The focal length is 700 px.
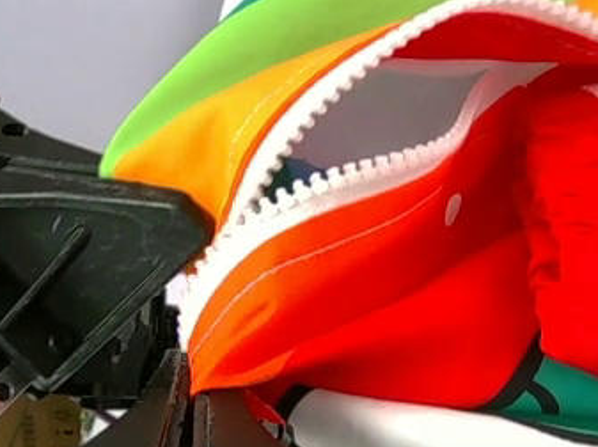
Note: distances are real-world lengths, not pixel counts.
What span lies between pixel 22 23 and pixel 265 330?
1.935 feet

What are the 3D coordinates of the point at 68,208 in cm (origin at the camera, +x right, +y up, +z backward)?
(-5.7, 0.4, -16.9)

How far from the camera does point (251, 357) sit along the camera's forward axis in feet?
0.447

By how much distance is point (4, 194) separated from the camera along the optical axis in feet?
0.555

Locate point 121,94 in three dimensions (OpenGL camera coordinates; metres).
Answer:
(-0.179, 0.128, -0.697)

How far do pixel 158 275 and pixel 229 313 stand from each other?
0.119 feet

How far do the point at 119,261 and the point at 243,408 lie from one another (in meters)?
0.075

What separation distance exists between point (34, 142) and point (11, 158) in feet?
0.036

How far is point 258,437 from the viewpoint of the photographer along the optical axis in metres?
0.095

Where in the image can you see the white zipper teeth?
[371,169]

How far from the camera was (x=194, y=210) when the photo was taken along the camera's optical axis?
0.498 feet

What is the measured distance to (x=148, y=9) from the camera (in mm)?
667

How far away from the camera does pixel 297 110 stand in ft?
0.439

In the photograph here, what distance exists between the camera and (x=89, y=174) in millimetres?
174

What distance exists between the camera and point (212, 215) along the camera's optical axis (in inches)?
5.94
